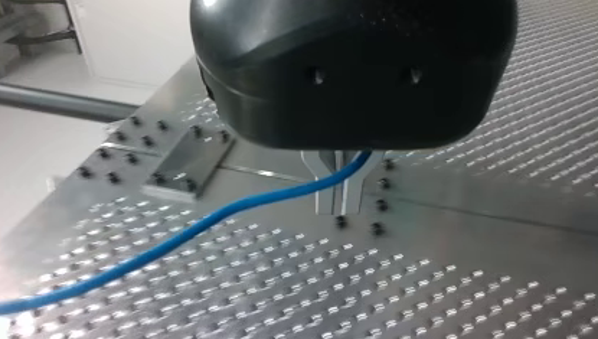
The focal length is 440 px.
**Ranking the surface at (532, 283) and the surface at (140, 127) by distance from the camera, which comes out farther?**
surface at (140, 127)

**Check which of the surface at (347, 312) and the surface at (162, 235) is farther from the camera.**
surface at (162, 235)

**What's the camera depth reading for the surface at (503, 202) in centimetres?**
39.1

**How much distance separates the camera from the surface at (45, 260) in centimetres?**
32.8

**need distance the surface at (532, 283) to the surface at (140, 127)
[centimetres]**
39.3

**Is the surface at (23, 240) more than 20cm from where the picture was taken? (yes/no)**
Yes

